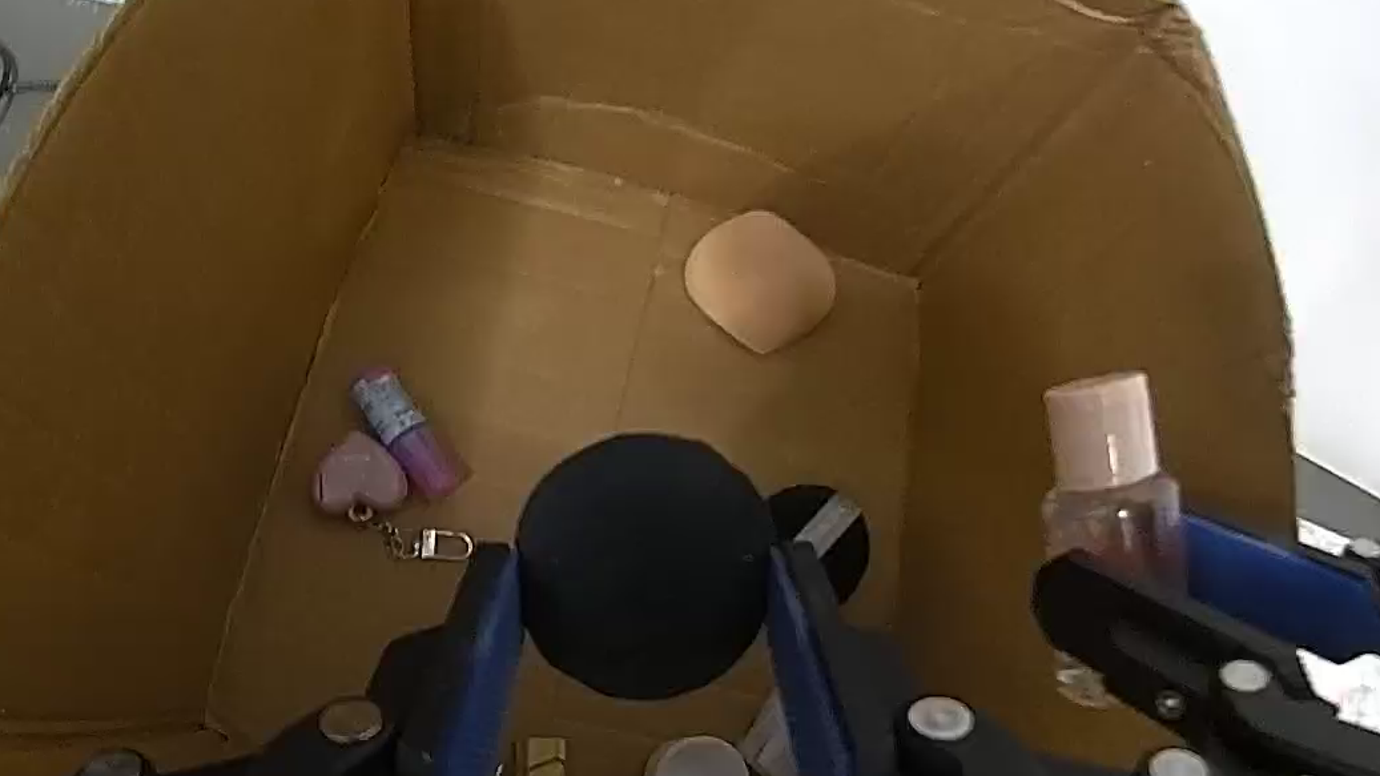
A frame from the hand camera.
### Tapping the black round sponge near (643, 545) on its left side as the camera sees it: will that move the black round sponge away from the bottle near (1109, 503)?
no

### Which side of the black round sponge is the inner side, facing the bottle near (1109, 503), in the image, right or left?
right

